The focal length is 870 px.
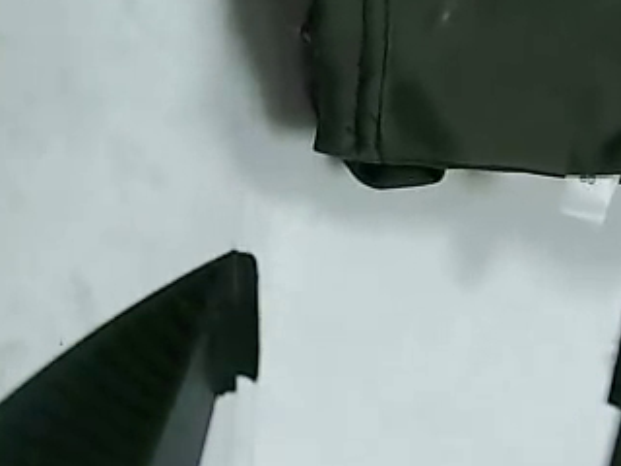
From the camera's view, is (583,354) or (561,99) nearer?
(561,99)

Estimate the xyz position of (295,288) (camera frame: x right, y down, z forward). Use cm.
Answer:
(-0.4, 1.7, 26.7)

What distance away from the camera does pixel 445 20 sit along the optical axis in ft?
0.766

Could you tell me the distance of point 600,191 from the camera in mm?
255

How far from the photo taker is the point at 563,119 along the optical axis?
247 mm

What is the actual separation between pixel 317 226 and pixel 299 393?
0.164 ft

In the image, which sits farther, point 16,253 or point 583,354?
point 583,354

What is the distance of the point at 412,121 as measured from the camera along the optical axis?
237 mm

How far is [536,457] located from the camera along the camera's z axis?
28.7 centimetres

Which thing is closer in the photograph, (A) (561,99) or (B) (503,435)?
(A) (561,99)

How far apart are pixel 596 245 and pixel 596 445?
0.064 meters

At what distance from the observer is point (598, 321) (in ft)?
0.960

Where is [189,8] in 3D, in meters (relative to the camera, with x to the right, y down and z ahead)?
(-0.037, -0.067, 0.258)

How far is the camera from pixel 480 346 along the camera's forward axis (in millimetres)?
282

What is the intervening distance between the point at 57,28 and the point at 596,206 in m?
0.165

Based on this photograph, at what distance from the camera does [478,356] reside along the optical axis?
0.925 feet

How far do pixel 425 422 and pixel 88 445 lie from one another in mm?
195

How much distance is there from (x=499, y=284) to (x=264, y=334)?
0.078m

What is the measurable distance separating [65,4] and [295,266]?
0.103m

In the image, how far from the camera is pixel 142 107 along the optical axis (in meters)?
0.255

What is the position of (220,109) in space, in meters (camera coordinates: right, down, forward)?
(-0.027, -0.037, 0.261)
